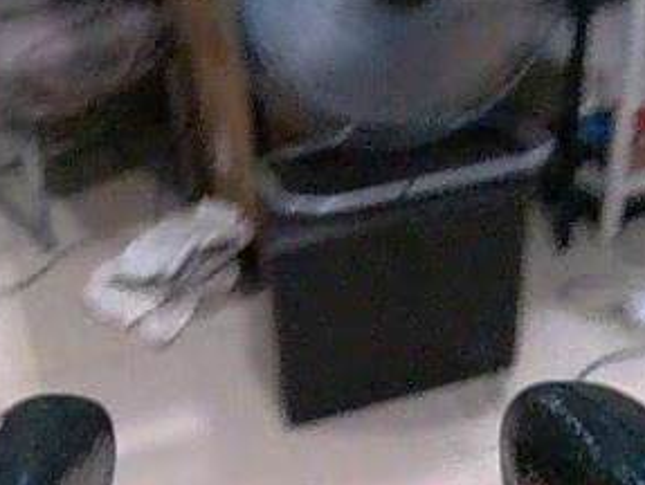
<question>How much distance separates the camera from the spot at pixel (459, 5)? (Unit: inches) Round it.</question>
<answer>about 48 inches</answer>
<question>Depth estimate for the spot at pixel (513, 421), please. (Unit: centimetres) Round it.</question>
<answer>about 11 centimetres</answer>
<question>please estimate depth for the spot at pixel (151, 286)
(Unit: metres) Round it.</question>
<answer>about 1.60 metres</answer>
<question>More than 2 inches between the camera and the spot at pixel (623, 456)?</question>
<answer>yep</answer>
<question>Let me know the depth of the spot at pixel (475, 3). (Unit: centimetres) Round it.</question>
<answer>about 122 centimetres</answer>
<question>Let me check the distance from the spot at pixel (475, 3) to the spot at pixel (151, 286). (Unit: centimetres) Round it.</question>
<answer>about 73 centimetres</answer>
